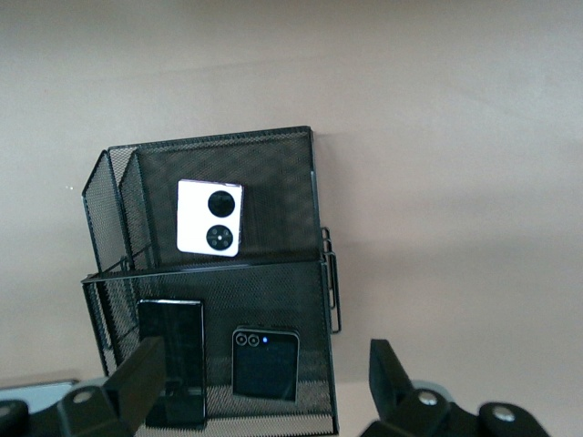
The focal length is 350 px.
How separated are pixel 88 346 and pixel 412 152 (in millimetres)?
562

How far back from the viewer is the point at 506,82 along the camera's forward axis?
44.8cm

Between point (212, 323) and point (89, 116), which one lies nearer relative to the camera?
point (212, 323)

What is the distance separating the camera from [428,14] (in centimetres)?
43.8

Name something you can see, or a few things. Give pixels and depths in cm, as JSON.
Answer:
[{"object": "rack", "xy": [209, 138], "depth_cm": 46.4}, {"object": "flip phone", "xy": [265, 362], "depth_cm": 38.0}]

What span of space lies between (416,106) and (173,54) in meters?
0.326

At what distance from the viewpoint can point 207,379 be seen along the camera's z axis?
400mm

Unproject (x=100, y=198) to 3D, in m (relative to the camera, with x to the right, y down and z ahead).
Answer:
(-0.218, -0.025, 0.394)

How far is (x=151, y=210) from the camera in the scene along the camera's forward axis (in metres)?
0.493

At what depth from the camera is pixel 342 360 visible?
0.530m

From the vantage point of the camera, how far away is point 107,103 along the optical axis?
0.475 meters

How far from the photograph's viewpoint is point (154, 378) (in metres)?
0.139

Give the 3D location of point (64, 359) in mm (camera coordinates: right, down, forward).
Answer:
(-362, 220, 550)

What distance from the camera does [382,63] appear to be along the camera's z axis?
450 mm

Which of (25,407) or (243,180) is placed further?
(243,180)

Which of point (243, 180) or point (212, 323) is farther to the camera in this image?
point (243, 180)

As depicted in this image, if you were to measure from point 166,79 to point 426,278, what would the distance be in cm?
45.0

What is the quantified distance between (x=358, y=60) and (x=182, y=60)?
23.0cm
